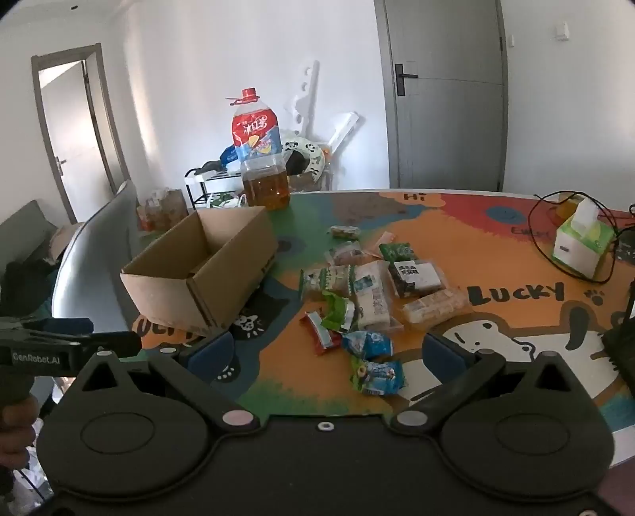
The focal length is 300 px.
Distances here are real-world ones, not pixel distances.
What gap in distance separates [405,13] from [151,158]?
2.502 metres

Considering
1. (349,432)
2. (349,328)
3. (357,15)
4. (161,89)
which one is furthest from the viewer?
(161,89)

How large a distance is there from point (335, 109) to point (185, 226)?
1736mm

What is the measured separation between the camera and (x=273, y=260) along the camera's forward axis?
1.615 feet

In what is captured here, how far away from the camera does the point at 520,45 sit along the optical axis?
108.1 centimetres

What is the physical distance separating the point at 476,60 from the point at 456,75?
0.641ft

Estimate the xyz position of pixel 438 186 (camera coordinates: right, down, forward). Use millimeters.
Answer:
(825, -559, 2020)

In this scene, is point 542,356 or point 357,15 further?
point 357,15

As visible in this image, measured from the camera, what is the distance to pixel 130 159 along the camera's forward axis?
7.526 ft

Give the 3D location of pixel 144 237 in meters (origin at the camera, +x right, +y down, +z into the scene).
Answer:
(-1.707, -0.232, 2.414)

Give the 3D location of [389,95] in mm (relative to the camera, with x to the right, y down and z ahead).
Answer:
(425, -1121, 1727)

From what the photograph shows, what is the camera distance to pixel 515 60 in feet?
4.008

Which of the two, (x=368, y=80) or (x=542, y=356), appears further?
(x=368, y=80)

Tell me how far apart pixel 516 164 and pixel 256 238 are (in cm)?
184.8

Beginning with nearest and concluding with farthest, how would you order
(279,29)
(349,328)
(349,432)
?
(349,432), (349,328), (279,29)

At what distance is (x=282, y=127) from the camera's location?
1.977m

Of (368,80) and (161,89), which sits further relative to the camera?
(161,89)

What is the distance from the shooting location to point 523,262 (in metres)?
0.416

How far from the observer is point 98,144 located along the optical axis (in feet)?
6.802

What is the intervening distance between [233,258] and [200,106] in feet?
7.355

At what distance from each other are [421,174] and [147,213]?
96.85 inches

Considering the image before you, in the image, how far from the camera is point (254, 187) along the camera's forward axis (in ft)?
2.156

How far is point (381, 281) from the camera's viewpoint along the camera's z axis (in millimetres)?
380
